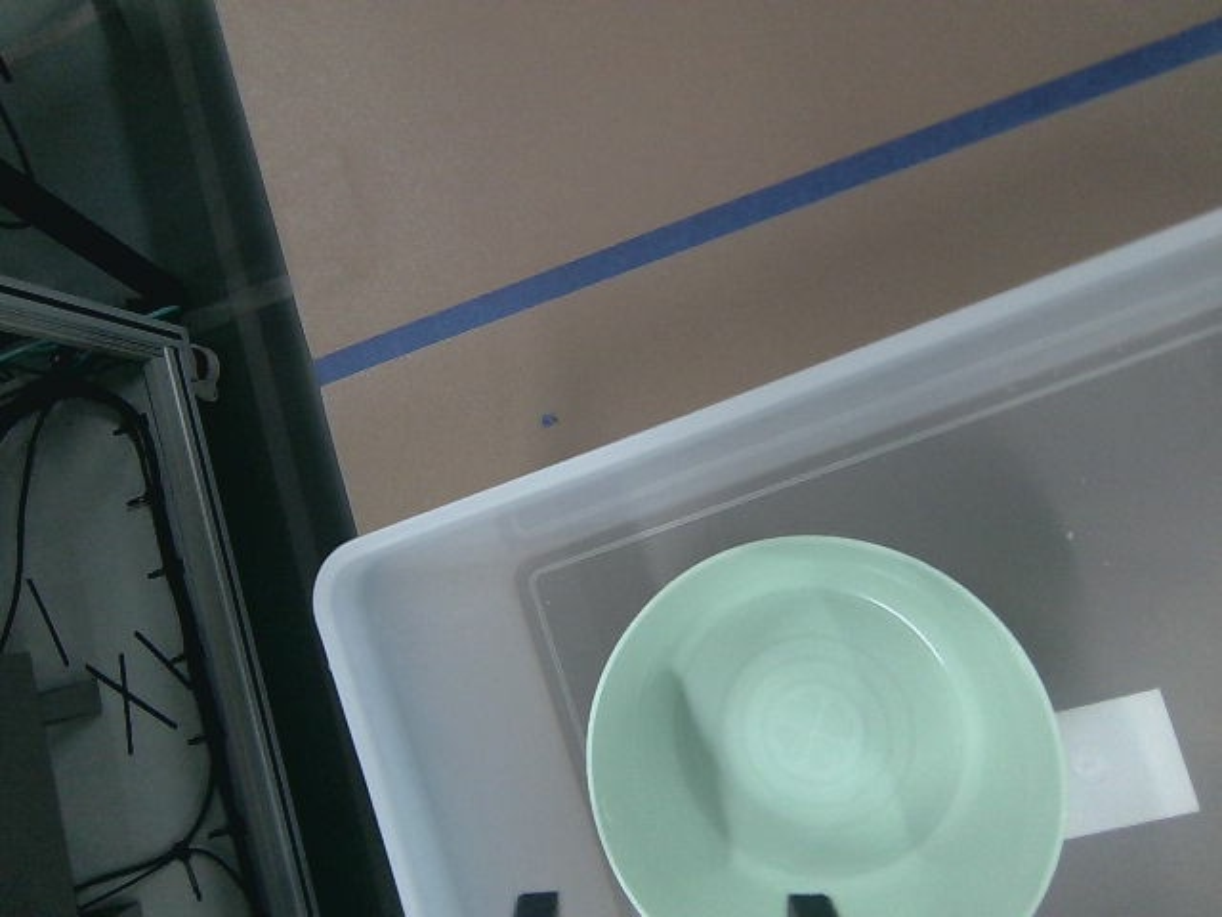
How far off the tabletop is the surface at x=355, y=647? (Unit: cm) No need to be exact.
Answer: 10
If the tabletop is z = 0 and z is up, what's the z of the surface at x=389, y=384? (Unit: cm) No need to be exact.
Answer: 0
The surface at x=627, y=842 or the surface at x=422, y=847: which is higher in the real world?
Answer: surface at x=422, y=847
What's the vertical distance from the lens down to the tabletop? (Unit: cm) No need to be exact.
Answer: 29
